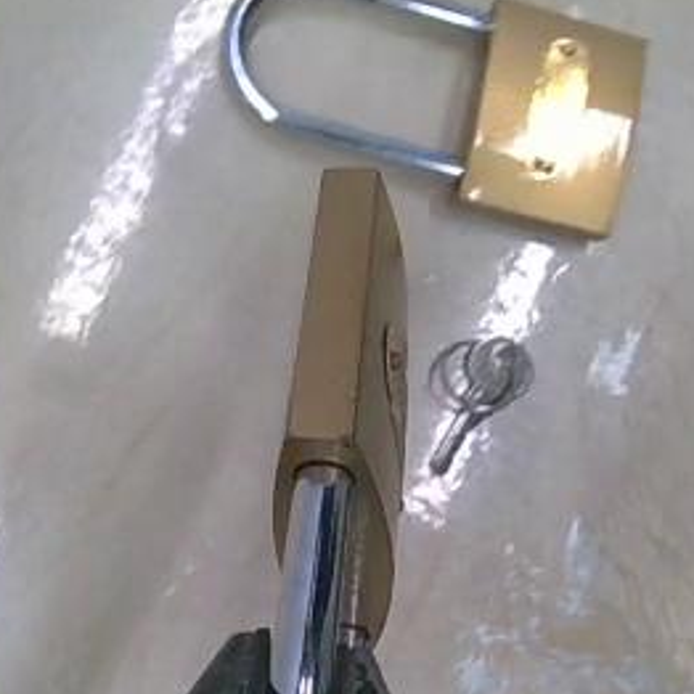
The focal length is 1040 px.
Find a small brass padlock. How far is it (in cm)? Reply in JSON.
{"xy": [565, 78], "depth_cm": 27.9}
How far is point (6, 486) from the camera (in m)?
0.272
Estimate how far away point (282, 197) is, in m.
0.282
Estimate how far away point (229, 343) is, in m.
0.281
